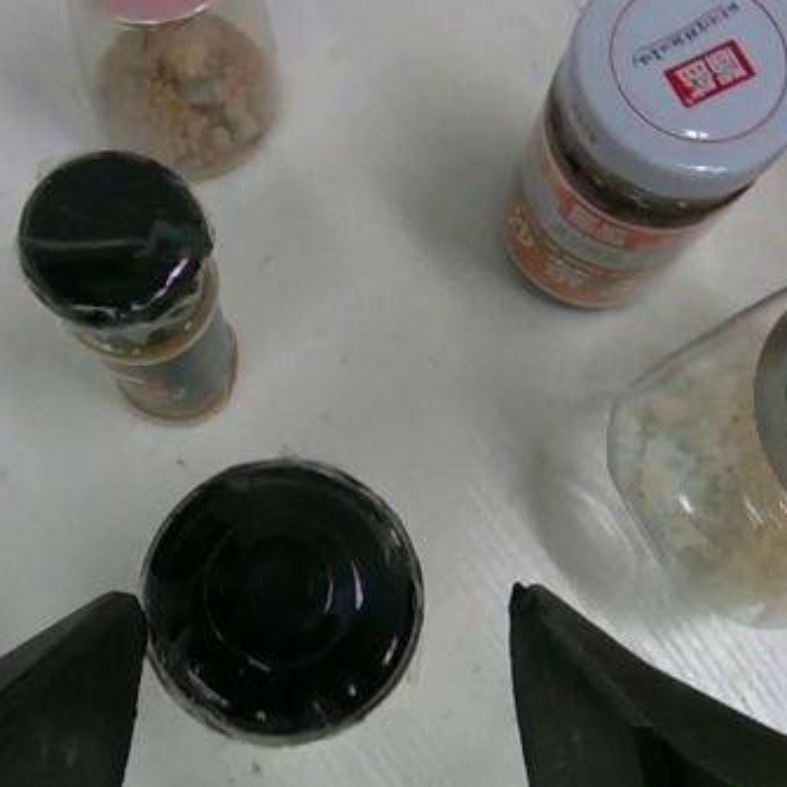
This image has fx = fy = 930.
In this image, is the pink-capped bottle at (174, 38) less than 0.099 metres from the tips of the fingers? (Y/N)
N

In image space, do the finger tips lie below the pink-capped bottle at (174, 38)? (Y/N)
Y

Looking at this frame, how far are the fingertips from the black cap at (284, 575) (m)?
0.023 metres

